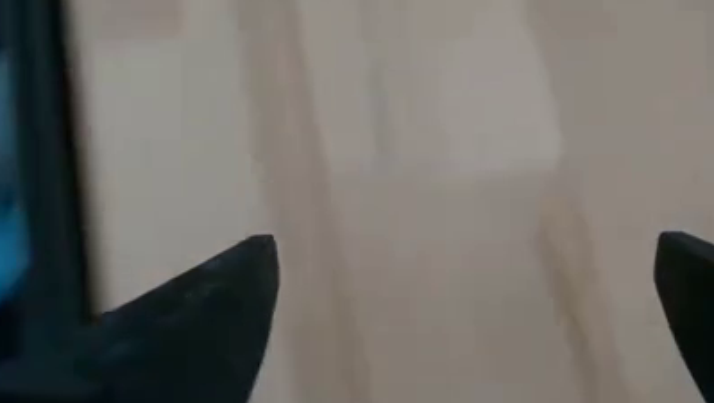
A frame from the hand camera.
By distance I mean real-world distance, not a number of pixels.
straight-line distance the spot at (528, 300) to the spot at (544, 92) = 3.2 inches
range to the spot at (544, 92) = 8.8 inches
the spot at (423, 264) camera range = 8.7 inches
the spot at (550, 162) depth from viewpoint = 8.7 inches
